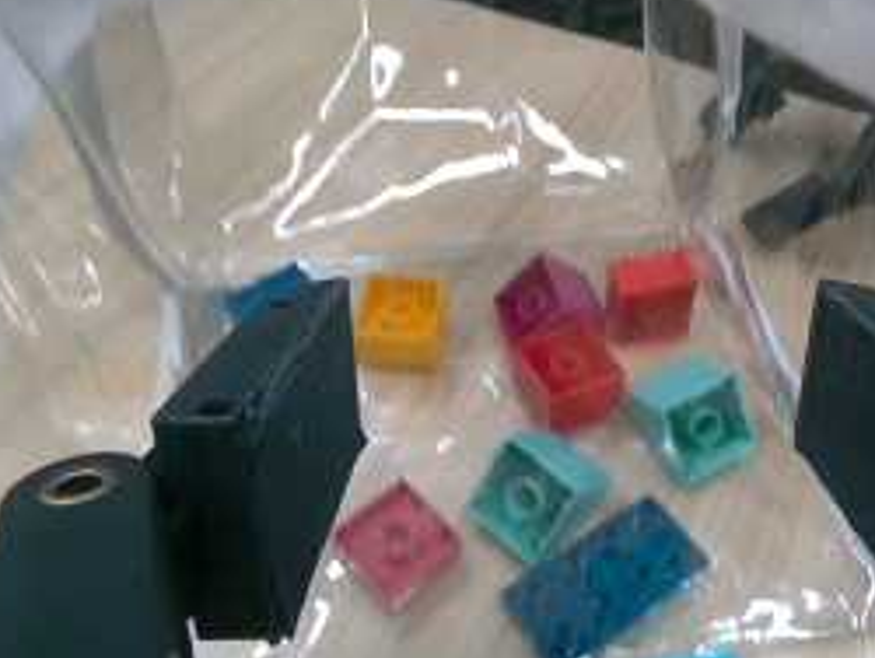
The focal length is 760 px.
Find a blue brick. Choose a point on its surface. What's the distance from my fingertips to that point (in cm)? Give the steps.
Where the fingertips would meet: at (568, 331), depth ~ 10.8 cm
Blue brick: at (582, 596), depth ~ 24.2 cm
Ahead = object depth - fingertip depth = 24.2 - 10.8 = 13.4 cm
Right of the fingertips ~ 1.0 cm
Down from the fingertips ~ 7.8 cm
Total distance = sqrt(ahead**2 + right**2 + down**2) = sqrt(13.4**2 + 1.0**2 + 7.8**2) = 15.5 cm
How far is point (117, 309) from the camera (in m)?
0.322
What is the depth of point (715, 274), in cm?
34.0
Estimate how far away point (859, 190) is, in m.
0.326
